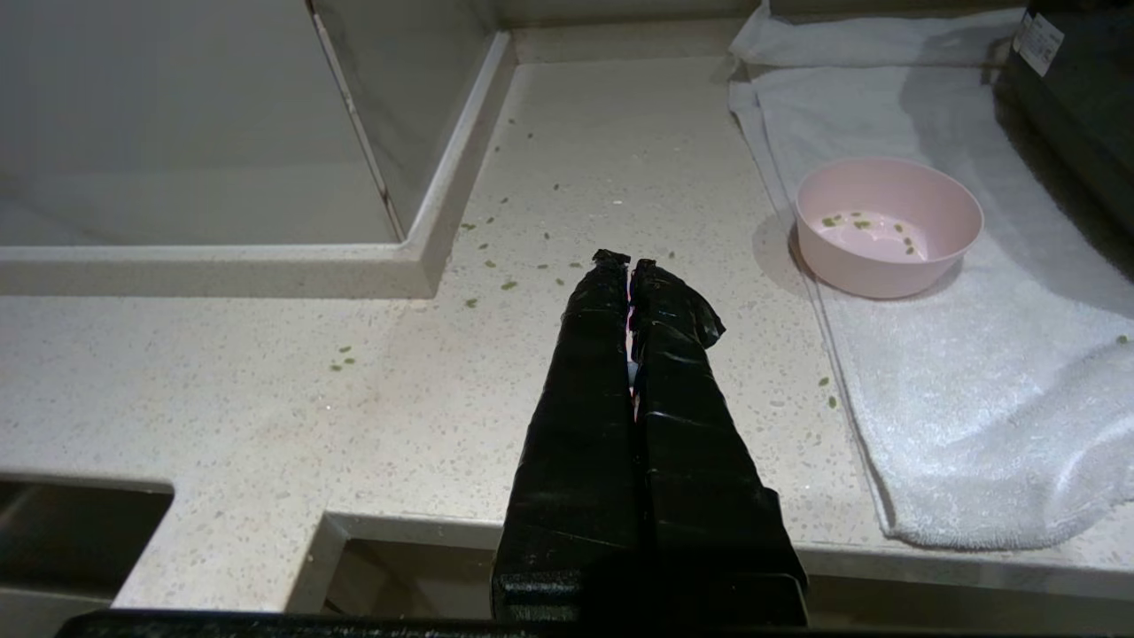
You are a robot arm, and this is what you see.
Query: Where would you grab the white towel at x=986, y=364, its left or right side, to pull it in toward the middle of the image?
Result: left
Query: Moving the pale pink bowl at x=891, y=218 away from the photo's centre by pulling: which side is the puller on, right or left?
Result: right
